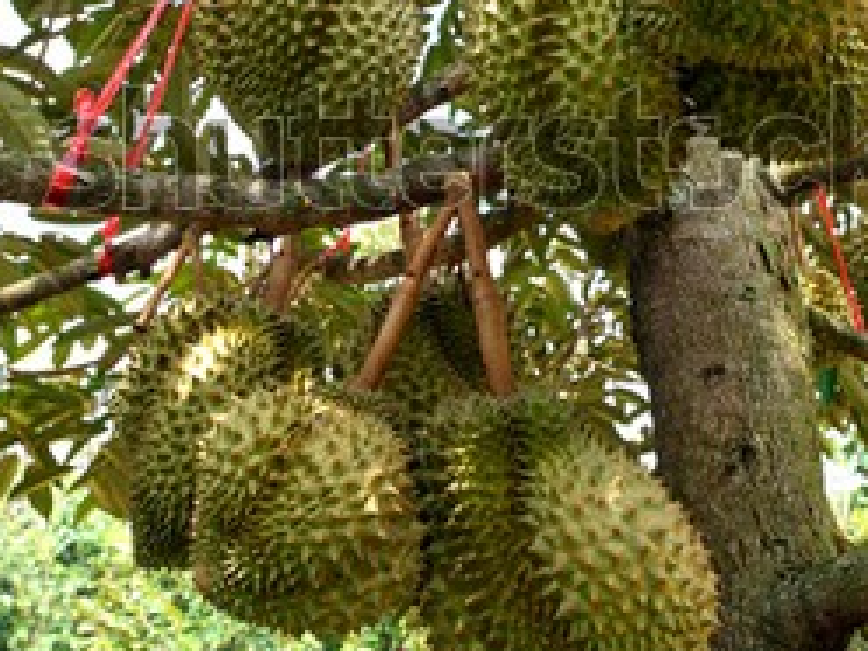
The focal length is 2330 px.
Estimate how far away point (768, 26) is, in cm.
159.9
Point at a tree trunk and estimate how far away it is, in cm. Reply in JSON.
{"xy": [757, 526], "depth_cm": 173.9}
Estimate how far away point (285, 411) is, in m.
1.699
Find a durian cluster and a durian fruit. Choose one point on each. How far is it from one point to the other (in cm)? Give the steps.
Durian cluster: pixel (418, 516), depth ~ 170.2 cm
Durian fruit: pixel (561, 575), depth ~ 163.6 cm
Offset across the image ~ 10.7 cm
Depth offset = 170.2 - 163.6 = 6.6 cm
Straight-line distance = sqrt(offset across the image**2 + depth offset**2) = sqrt(10.7**2 + 6.6**2) = 12.6 cm
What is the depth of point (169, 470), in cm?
175.9
